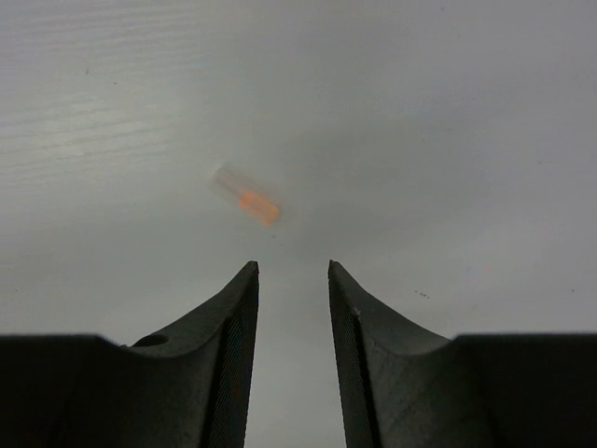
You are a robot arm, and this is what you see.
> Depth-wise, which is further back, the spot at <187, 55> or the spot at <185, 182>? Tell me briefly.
Probably the spot at <185, 182>.
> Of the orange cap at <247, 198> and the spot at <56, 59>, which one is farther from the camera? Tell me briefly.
The orange cap at <247, 198>, by depth.
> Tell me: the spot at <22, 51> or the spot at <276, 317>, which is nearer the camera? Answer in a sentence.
The spot at <22, 51> is closest.
